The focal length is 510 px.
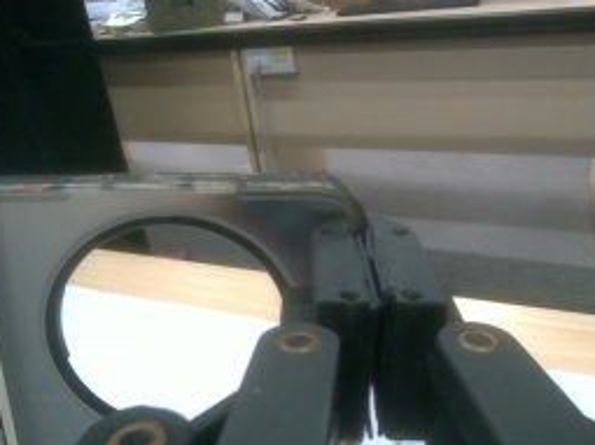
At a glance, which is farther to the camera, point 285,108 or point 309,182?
point 285,108

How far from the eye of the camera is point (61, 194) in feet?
0.409

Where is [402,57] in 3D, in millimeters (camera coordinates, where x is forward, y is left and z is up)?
(1518, -317, 499)

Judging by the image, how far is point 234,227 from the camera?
0.124m

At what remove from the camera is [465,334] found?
7.2 centimetres

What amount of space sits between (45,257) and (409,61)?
5.011ft

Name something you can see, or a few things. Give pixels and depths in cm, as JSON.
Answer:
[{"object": "case", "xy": [5, 304], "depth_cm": 13.5}]

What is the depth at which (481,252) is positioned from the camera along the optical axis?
1.677m

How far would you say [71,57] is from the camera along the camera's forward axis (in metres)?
1.343

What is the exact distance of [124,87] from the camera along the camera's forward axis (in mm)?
1956

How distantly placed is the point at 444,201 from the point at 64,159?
137.4 cm

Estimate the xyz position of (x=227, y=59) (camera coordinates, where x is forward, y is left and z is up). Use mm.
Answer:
(1720, 235, 552)

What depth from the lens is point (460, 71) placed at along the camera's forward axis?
147.9 centimetres

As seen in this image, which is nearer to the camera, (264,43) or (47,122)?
(47,122)

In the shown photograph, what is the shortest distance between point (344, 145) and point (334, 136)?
4.5 cm

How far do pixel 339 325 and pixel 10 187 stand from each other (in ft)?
0.298

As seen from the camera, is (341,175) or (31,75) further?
(341,175)

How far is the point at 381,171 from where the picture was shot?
2330 mm
